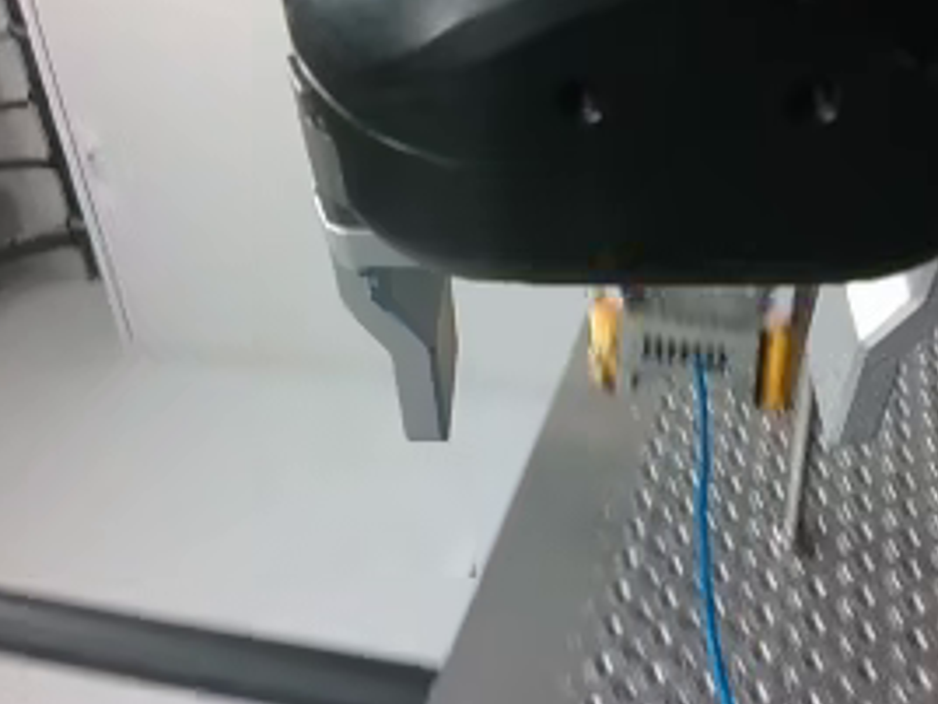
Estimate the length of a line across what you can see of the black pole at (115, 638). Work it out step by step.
True size ≈ 2.5 cm
Edge pixels: (109, 674), (120, 616)
Size in the image = √((120 - 109)² + (674 - 616)²) = 59 px
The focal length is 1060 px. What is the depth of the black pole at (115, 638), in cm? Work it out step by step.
Distance from the camera = focal length · true size / size in the image = 1060 · 2.5 / 59 = 44.9 cm
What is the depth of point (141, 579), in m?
1.400
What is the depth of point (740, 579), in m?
0.459
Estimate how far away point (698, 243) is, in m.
0.089
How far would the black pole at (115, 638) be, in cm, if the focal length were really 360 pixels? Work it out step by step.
Distance from the camera = focal length · true size / size in the image = 360 · 2.5 / 59 = 15.3 cm
